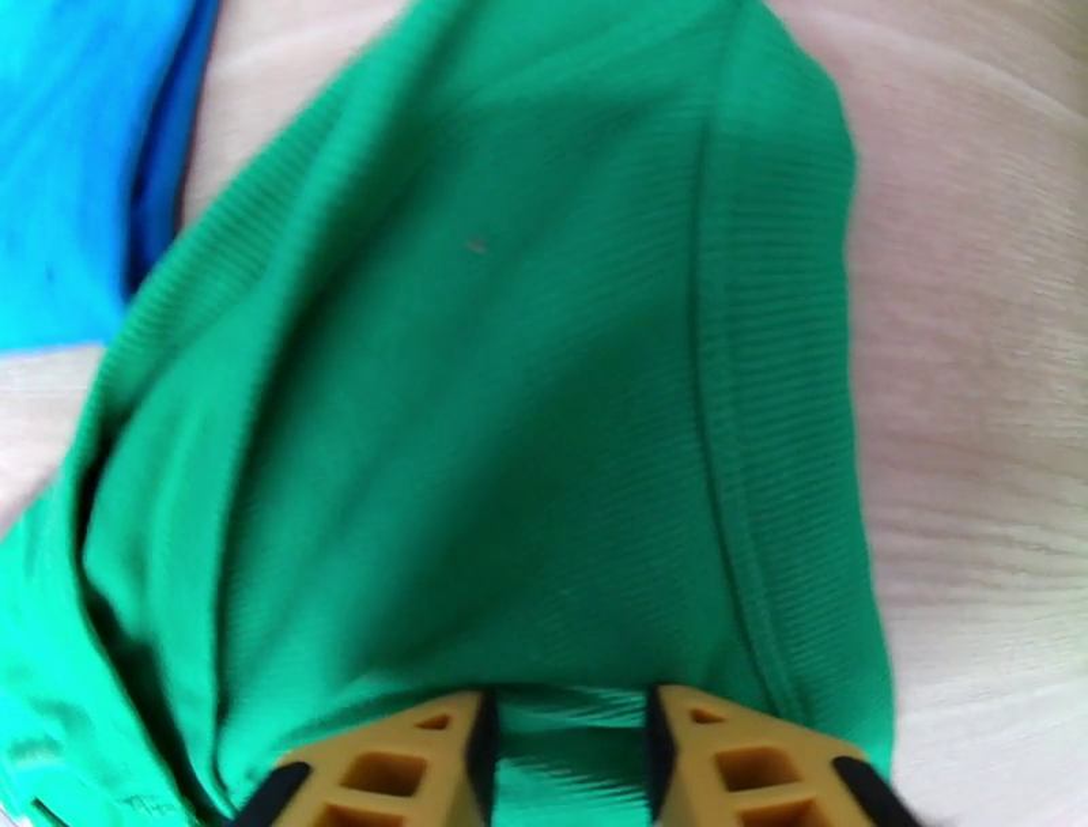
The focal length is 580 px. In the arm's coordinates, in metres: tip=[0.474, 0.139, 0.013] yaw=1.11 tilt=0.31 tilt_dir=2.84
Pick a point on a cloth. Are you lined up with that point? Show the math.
Cloth: pixel (129, 119)
Where the gripper would land: (573, 711)
Gap right in the image ≈ -0.072 m
Gap up in the image ≈ 0.104 m
Image right, in the arm's axes = (cos(yaw), sin(yaw)) = (cos(1.11), sin(1.11)) = (0.445, 0.896)
Image up, in the arm's axes = (-sin(yaw), cos(yaw)) = (-0.896, 0.445)
Move = gap right × image right + gap up × image up = -0.072 × (0.445, 0.896) + 0.104 × (-0.896, 0.445) = (-0.125, -0.018) m
Goal = tip + move = (0.474, 0.139) + (-0.125, -0.018) = (0.349, 0.121) m
Distance to move = √((-0.125)² + (-0.018)²) = 0.126 m
Lined up (within 0.02 m)? 0.126 ≥ 0.02, so no
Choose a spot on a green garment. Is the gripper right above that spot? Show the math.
Green garment: pixel (478, 400)
Where the gripper would land: (573, 711)
Gap right in the image ≈ -0.012 m
Gap up in the image ≈ 0.054 m
Image right, in the arm's axes = (cos(yaw), sin(yaw)) = (cos(1.11), sin(1.11)) = (0.445, 0.896)
Image up, in the arm's axes = (-sin(yaw), cos(yaw)) = (-0.896, 0.445)
Move = gap right × image right + gap up × image up = -0.012 × (0.445, 0.896) + 0.054 × (-0.896, 0.445) = (-0.054, 0.013) m
Goal = tip + move = (0.474, 0.139) + (-0.054, 0.013) = (0.420, 0.152) m
Distance to move = √((-0.054)² + 0.013²) = 0.056 m
Lined up (within 0.02 m)? 0.056 ≥ 0.02, so no
